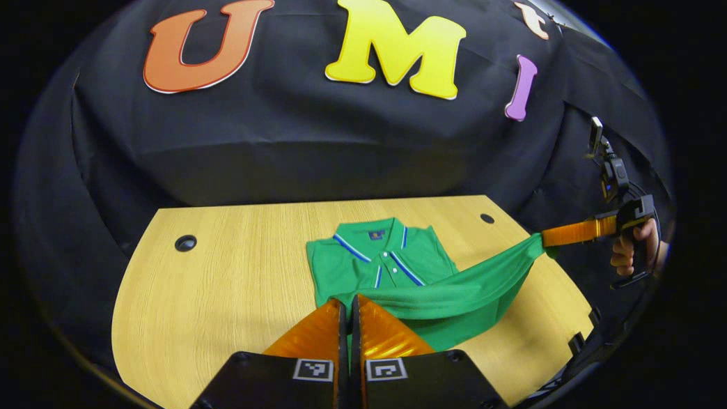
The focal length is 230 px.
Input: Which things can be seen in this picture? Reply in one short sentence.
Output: There is a green polo shirt, a wooden table, two grippers with orange fingers, a hand, a black cloth and colourful letters.
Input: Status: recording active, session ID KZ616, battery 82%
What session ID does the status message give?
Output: KZ616
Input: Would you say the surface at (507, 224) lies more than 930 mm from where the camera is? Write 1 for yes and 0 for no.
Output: 0
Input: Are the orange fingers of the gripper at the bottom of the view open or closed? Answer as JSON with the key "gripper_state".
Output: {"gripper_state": "closed"}
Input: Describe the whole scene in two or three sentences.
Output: A green polo shirt lies on a light wooden table, with its lower part being lifted and held by two grippers with orange fingers. One gripper is at the bottom of the view and the other is held by a hand on the right. Behind the table hangs a black cloth decorated with large colourful letters.
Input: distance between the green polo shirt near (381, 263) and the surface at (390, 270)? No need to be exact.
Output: 25 mm
